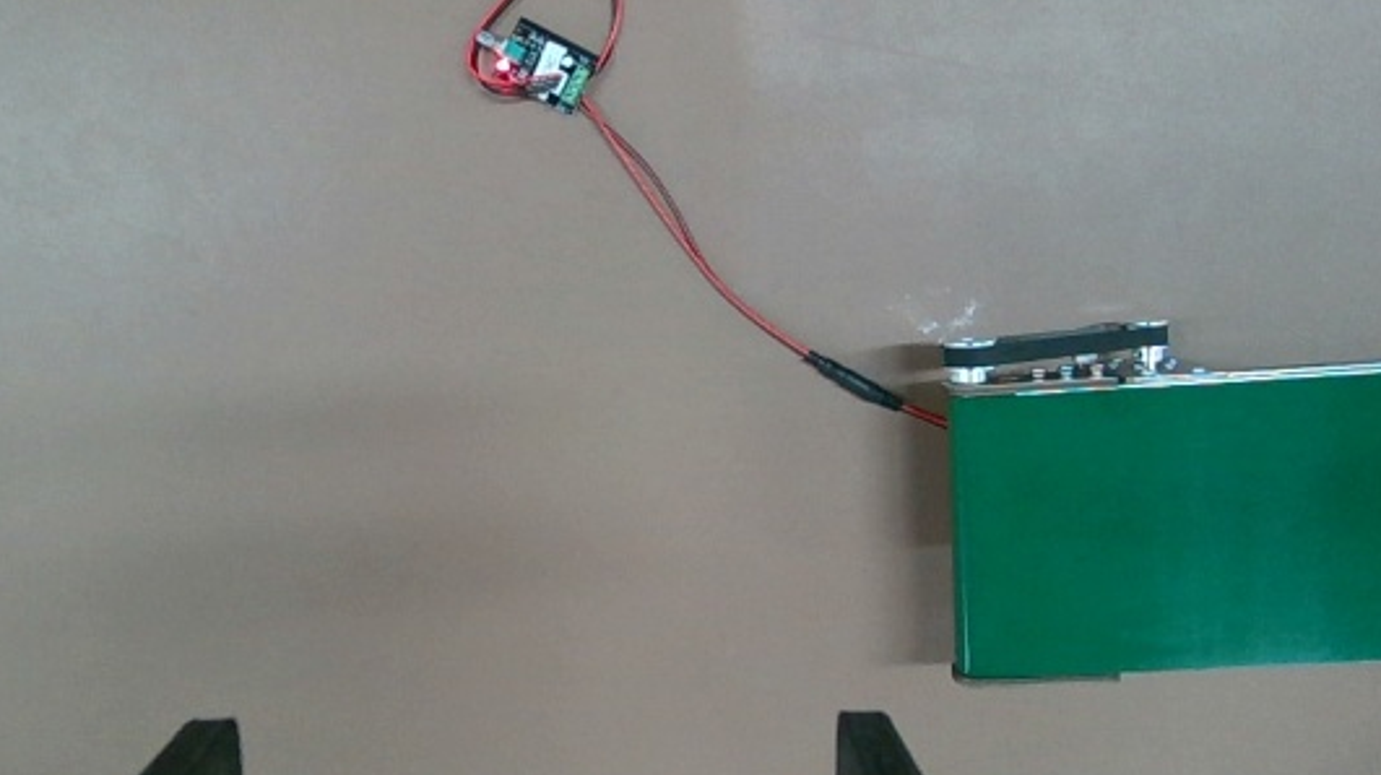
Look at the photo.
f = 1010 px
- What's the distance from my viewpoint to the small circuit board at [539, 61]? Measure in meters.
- 0.549 m.
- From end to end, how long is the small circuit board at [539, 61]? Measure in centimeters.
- 5.3 cm.
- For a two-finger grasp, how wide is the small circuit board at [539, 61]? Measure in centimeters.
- 3.6 cm.
